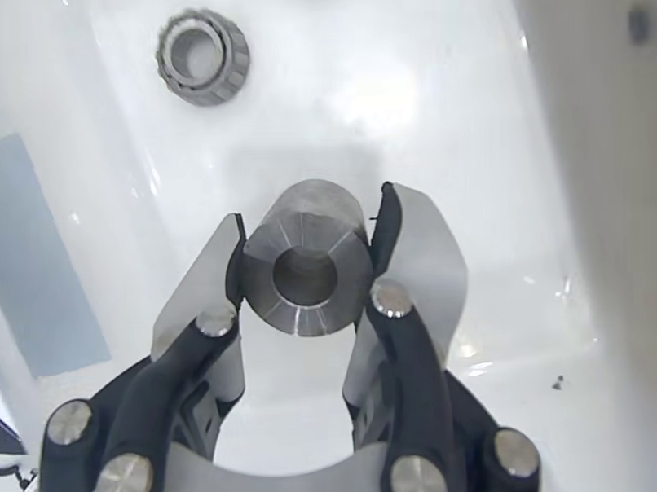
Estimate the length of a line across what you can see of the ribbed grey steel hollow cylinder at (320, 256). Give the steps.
True size: about 3.6 cm
Edges: (242, 269), (367, 249)
Size in the image = sqrt((367 - 242)^2 + (269 - 249)^2) = 127 px
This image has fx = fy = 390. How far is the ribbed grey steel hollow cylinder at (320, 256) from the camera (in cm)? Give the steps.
Depth = focal length * true size / size in the image = 390 * 3.6 / 127 = 11.1 cm
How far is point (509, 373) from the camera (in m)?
0.17
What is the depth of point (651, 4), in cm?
8.7
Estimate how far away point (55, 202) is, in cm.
19.7
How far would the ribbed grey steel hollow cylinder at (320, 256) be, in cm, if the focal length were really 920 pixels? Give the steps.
Depth = focal length * true size / size in the image = 920 * 3.6 / 127 = 26.1 cm
